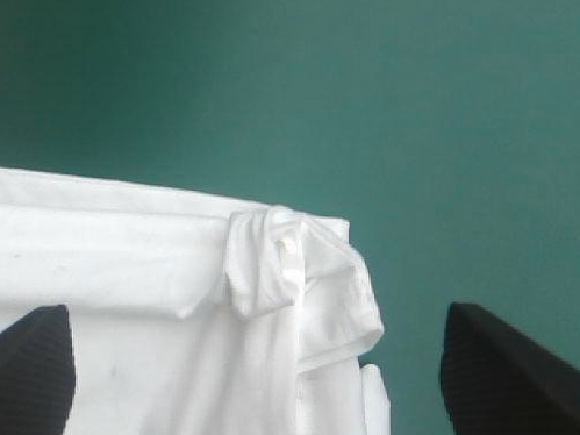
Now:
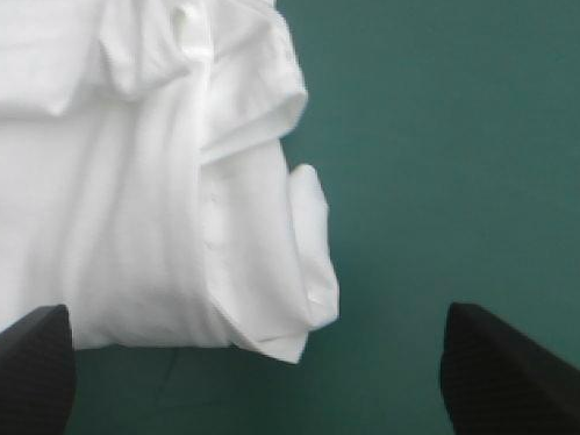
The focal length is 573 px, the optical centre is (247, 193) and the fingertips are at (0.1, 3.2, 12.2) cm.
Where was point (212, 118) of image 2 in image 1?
[304, 334]
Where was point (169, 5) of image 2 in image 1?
[274, 240]
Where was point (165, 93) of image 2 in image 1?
[269, 311]
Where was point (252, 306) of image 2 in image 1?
out of view
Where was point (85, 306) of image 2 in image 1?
out of view
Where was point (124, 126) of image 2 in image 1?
[232, 330]
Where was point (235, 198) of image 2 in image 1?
[318, 398]
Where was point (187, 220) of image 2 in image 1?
[285, 422]
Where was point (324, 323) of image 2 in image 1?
out of view
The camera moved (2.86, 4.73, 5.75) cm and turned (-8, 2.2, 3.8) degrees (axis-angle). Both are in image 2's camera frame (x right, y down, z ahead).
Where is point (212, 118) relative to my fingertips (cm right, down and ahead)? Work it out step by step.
Same point in image 1: (304, 334)
Lens distortion: small
Corrected for the turn = (304, 334) rotated by (8, -2.2, -3.8) degrees = (287, 248)
Shift in y = 248 - 118 = 130 px
Pixels from centre = 248 - 193 = 55 px
Depth = (focal length × move down - pixels from centre × move ahead) / shift = (573 × 4.73 - 55 × 5.75) / 130 = (2710.29 - 316.25) / 130 = 2394.04 / 130 = 18.4 cm
Right of the camera = (x - centre x) × depth / focal length = (212 - 247) × 18.4 / 573 = -1.1 cm
Down from the camera = (y - centre y) × depth / focal length = (118 - 193) × 18.4 / 573 = -2.4 cm
Offset = (right, down, depth) - fingertips = (-1.1, -2.4, 18.4) - (0.1, 3.2, 12.2) = (-1.2, -5.6, 6.2) cm
Would closing now pinch that exact spot? no
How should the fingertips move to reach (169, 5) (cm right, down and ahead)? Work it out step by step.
Same point in image 1: (274, 240)
Lens distortion: small
Corrected for the turn = (274, 240) rotated by (8, -2.2, -3.8) degrees = (252, 159)
Shift in y = 159 - 5 = 154 px
Pixels from centre = 159 - 193 = -34 px
Depth = (focal length × move down - pixels from centre × move ahead) / shift = (573 × 4.73 - (-34) × 5.75) / 154 = (2710.29 - (-195.5)) / 154 = 2905.79 / 154 = 18.9 cm
Right of the camera = (x - centre x) × depth / focal length = (169 - 247) × 18.9 / 573 = -2.6 cm
Down from the camera = (y - centre y) × depth / focal length = (5 - 193) × 18.9 / 573 = -6.2 cm
Offset = (right, down, depth) - fingertips = (-2.6, -6.2, 18.9) - (0.1, 3.2, 12.2) = (-2.7, -9.4, 6.7) cm
Would closing now pinch that exact spot? no
